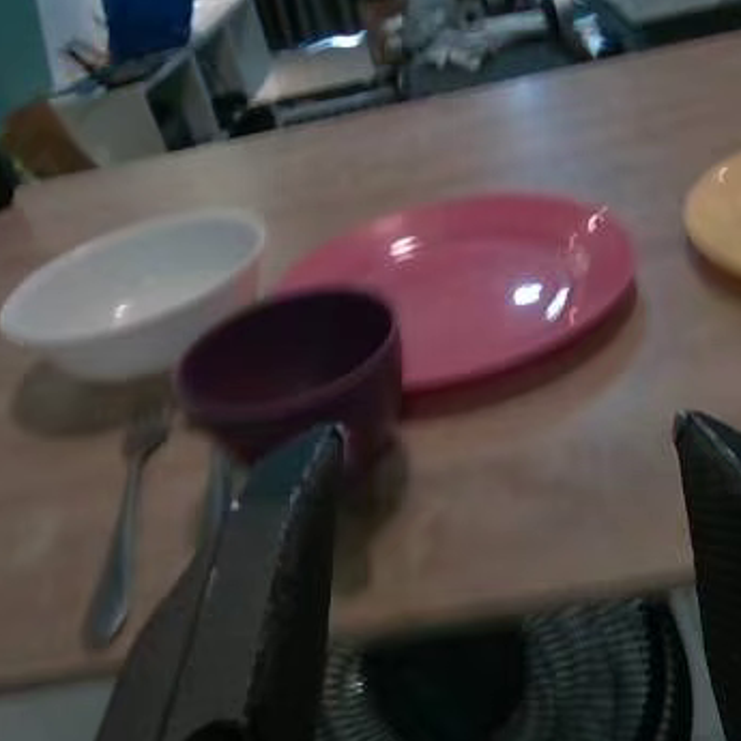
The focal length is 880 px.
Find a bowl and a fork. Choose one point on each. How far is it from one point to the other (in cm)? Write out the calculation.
Bowl: pixel (84, 312), depth ≈ 53.0 cm
Fork: pixel (147, 434), depth ≈ 43.3 cm
Gap across the image ≈ 9.5 cm
Depth gap = 53.0 - 43.3 = 9.7 cm
Total distance = √(gap across the image² + depth gap²) = √(9.5² + 9.7²) = 13.6 cm
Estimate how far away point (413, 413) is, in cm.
39.9
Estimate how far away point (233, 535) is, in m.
0.081
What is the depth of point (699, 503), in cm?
10.1
